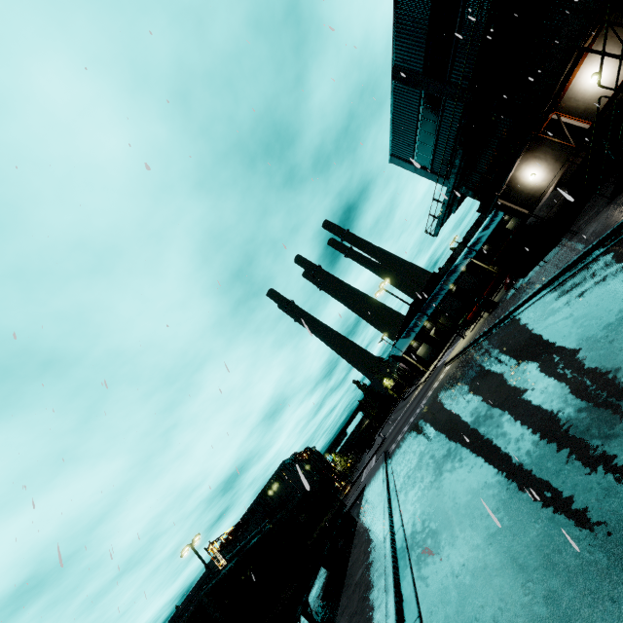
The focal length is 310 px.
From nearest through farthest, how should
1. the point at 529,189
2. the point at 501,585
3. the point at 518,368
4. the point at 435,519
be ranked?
the point at 501,585, the point at 435,519, the point at 518,368, the point at 529,189

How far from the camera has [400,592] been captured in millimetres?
6953

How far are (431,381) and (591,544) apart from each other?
1500 inches

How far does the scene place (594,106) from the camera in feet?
54.9

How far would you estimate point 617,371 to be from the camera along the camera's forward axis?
5.07m

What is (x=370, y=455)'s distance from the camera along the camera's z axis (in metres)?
53.6

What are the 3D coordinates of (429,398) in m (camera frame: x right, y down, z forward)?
(10.68, 7.87, 28.14)

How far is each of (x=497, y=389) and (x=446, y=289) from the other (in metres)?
55.7

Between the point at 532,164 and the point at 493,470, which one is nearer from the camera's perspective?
the point at 493,470

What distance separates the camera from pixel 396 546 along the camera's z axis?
9.38m

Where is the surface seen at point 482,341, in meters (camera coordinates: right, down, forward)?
(11.61, 2.02, 21.17)

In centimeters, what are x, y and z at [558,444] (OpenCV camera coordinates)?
(418, 225, 527)

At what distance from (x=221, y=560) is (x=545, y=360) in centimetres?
3725

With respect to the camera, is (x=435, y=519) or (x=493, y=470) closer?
(x=493, y=470)

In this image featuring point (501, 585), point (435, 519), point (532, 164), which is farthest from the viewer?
point (532, 164)

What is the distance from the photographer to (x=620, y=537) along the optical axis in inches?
126

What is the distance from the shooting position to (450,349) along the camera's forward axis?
44.8 meters

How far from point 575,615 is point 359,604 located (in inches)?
287

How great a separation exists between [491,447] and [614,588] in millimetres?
5272

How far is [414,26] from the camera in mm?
19141

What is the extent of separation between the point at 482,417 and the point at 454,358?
21.5 metres

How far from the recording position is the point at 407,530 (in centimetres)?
974
